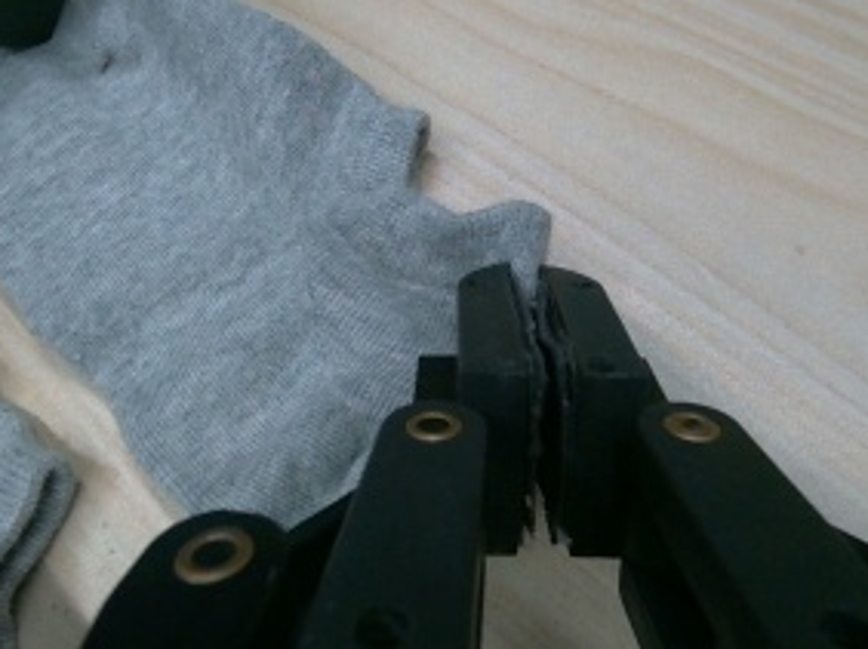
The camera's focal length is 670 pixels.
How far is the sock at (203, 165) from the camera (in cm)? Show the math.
Actual size ≈ 7.1 cm
Edge pixels: (53, 343), (309, 40)
Apparent size = sqrt((309 - 53)^2 + (343 - 40)^2) = 397 px
Depth = focal length * actual size / apparent size = 670 * 7.1 / 397 = 12.0 cm
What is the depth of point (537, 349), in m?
0.091
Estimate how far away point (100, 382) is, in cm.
10.6
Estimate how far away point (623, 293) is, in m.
0.120
